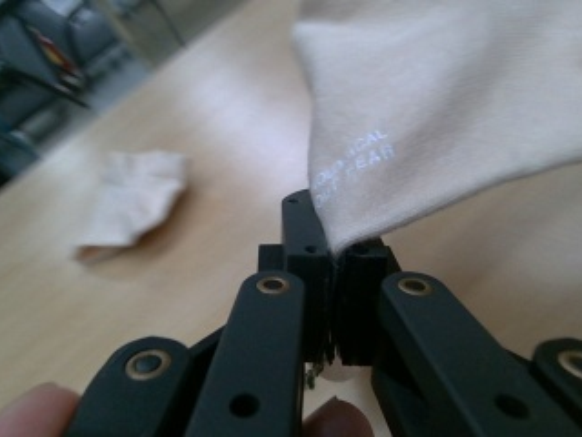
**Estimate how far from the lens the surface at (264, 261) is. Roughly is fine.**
approx. 4 inches

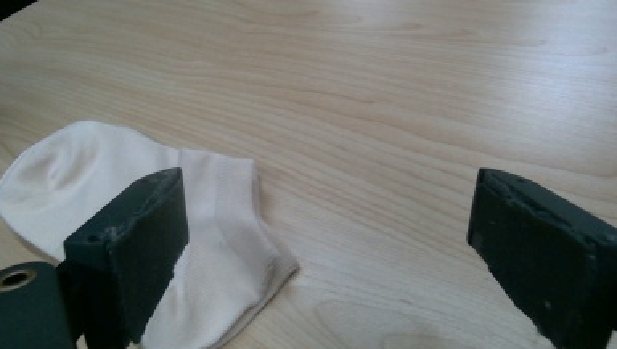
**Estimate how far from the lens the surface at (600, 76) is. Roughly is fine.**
approx. 8 inches

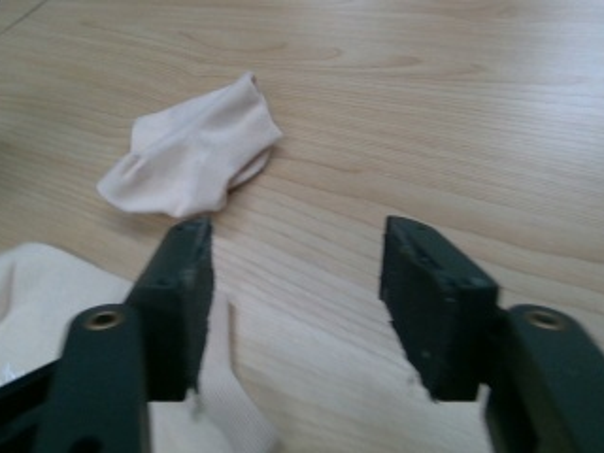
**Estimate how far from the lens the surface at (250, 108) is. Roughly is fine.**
approx. 9 inches

